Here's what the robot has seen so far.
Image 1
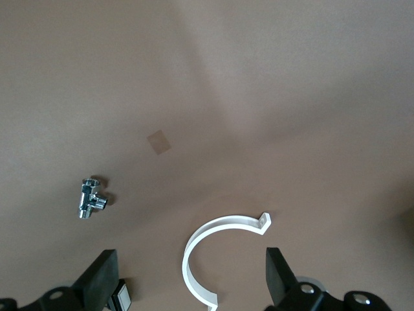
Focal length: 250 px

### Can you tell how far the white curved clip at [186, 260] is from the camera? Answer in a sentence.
The picture puts the white curved clip at [186, 260] at a depth of 384 millimeters.

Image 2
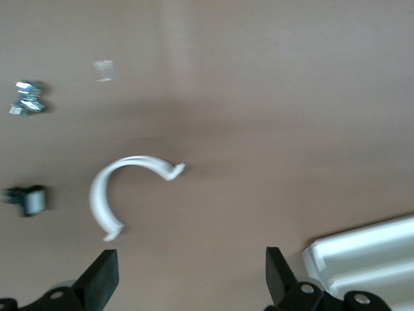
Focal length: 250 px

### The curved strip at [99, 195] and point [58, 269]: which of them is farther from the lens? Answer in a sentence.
Between point [58, 269] and the curved strip at [99, 195], the one that lies farther from the camera is point [58, 269].

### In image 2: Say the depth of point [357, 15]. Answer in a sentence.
Point [357, 15] is at a depth of 350 millimeters.

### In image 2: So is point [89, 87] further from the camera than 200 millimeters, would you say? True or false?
True

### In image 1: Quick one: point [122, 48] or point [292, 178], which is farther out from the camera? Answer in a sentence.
Depth comparison of point [292, 178] and point [122, 48]: the farther is point [292, 178].

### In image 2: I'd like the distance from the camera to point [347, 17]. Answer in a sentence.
Point [347, 17] sits 350 millimeters from the camera.

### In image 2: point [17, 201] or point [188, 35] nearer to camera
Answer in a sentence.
Between point [17, 201] and point [188, 35], the one that comes first in depth is point [188, 35].

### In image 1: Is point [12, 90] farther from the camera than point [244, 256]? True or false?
False

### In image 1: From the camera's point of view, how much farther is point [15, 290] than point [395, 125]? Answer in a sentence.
The difference in camera distance, point [15, 290] minus point [395, 125], is 71 millimeters.

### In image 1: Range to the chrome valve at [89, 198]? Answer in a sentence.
Measured from the camera, the chrome valve at [89, 198] is 358 millimeters away.

